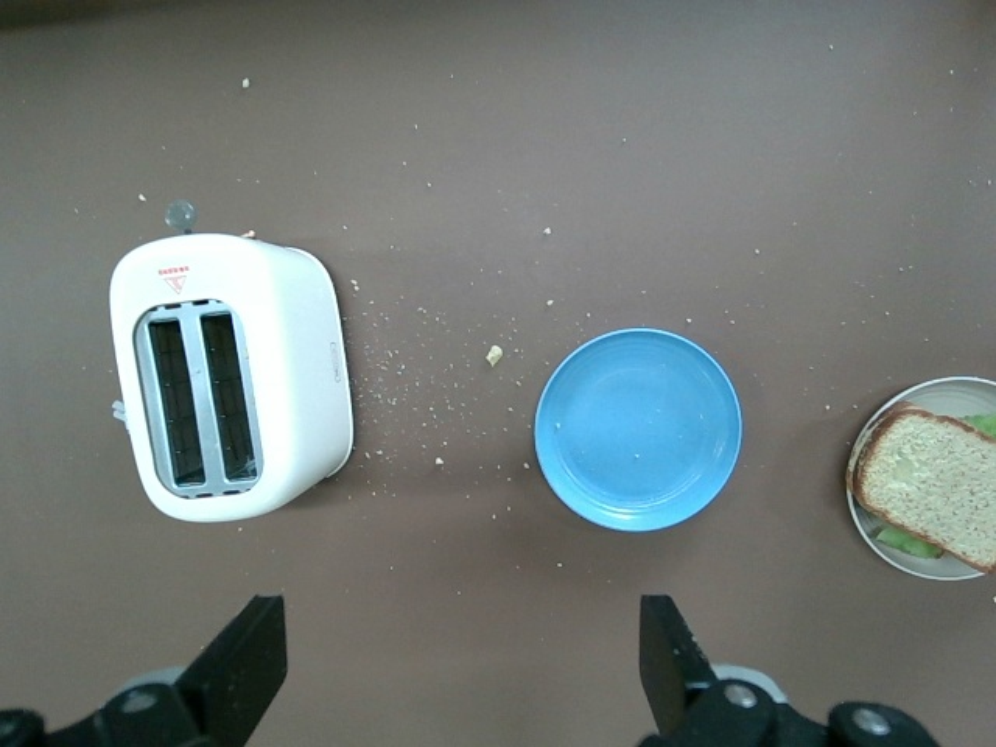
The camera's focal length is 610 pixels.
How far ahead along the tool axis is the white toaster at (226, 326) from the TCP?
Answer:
about 307 millimeters
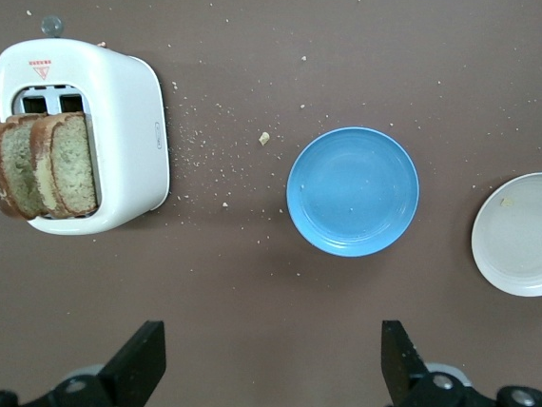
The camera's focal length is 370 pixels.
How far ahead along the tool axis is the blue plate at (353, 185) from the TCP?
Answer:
about 408 millimeters
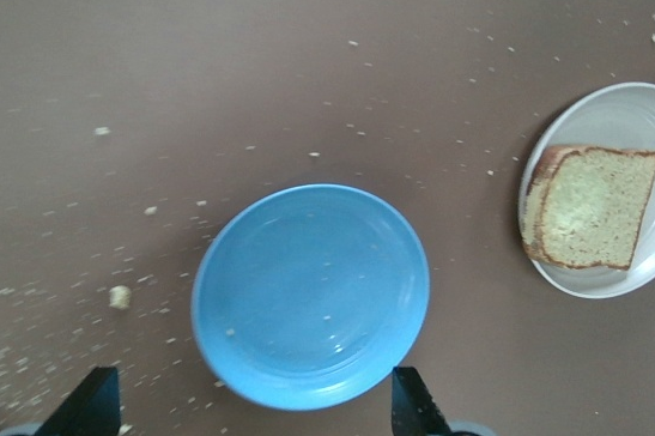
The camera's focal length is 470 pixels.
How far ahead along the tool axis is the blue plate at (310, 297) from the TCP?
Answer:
about 230 millimeters
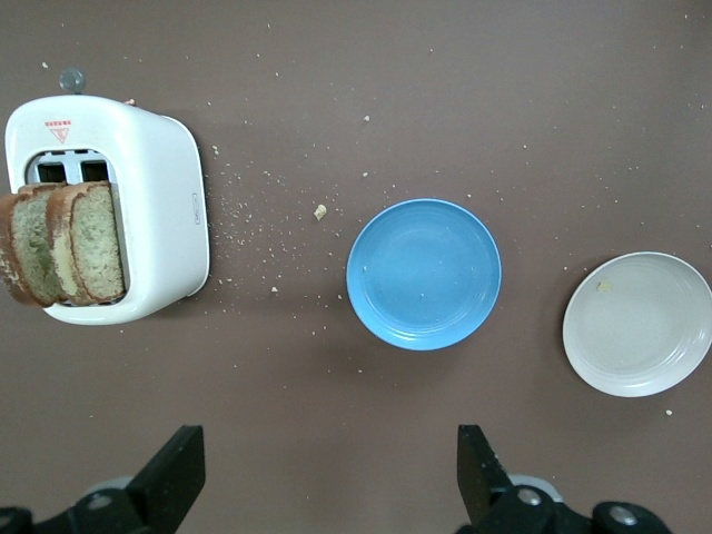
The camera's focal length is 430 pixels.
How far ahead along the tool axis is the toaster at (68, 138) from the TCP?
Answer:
about 247 millimeters
